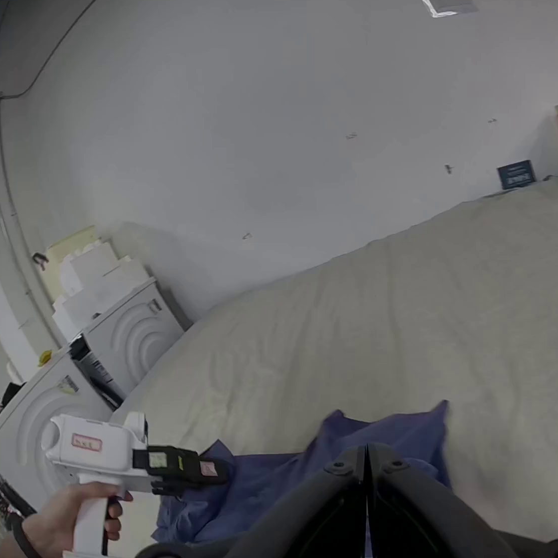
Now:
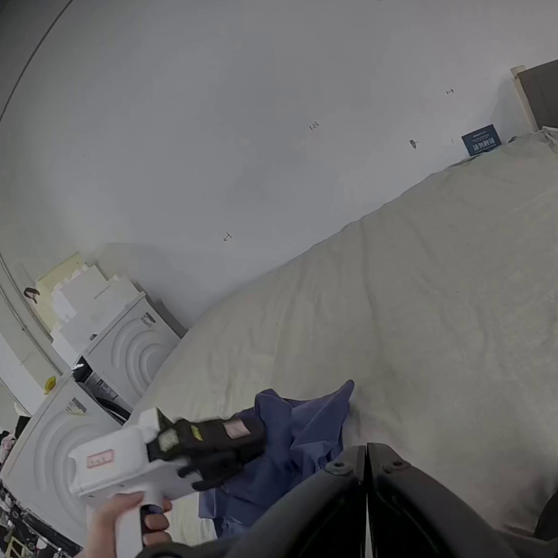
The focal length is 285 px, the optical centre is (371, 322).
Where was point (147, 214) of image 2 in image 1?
[169, 199]
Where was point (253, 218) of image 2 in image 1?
[276, 220]
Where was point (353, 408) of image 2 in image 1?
hidden
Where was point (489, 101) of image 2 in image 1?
[529, 136]
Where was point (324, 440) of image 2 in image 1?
hidden
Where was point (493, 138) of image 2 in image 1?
[528, 173]
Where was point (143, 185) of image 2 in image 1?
[170, 170]
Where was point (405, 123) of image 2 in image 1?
[443, 147]
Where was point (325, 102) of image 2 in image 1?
[365, 114]
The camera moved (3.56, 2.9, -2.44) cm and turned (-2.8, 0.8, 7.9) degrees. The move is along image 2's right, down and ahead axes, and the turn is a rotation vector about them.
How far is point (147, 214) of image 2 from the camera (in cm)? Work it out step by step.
In image 1: (169, 199)
Lens distortion: too large to triangulate
Depth by eye ≈ 114.1 cm
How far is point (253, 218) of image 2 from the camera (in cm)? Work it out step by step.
In image 1: (276, 220)
Lens distortion: too large to triangulate
Depth by eye ≈ 122.9 cm
